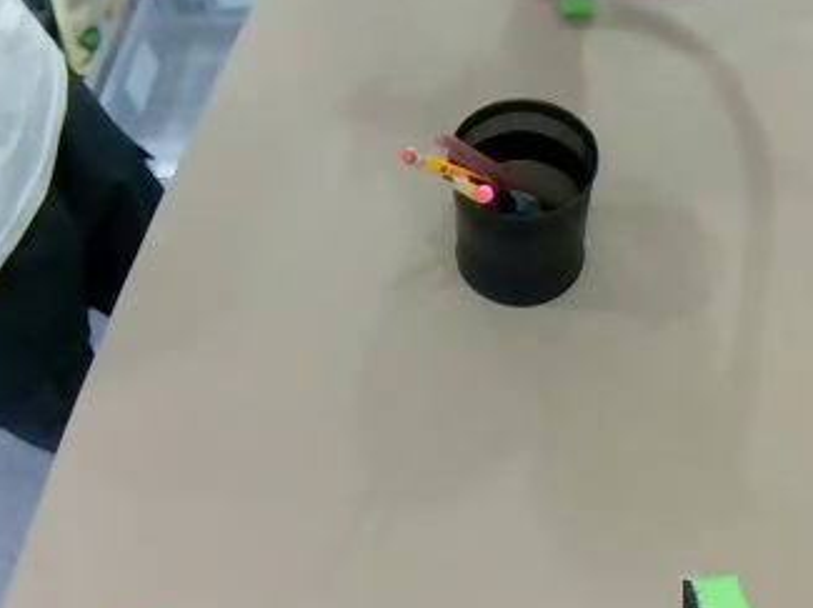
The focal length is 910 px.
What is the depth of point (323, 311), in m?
0.57
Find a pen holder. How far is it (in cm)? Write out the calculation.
Pixel: (521, 261)
Endpoints: (522, 306), (529, 101)
Size in the image = √((529 − 522)² + (306 − 101)²) = 205 px
True size ≈ 12.3 cm
Distance = focal length × true size ÷ size in the image = 910 × 12.3 ÷ 205 = 54.6 cm
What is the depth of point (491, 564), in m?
0.49
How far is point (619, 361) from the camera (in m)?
0.54
